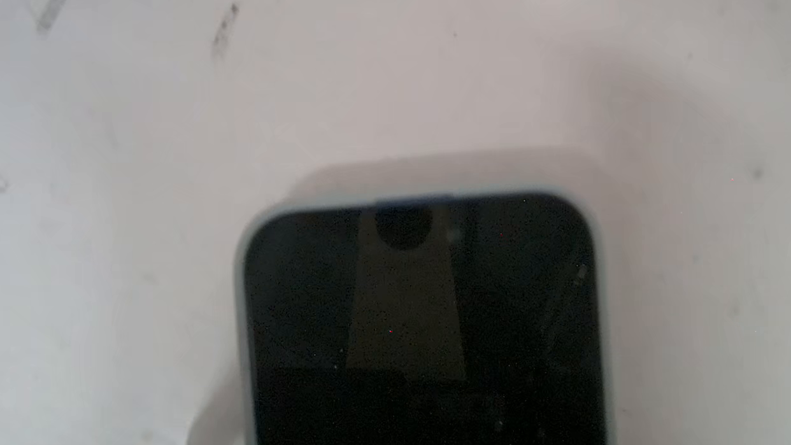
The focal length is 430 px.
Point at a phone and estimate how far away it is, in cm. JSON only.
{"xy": [427, 388], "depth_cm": 8.6}
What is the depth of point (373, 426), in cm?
8.6
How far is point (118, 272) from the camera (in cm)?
9.5
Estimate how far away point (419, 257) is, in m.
0.084
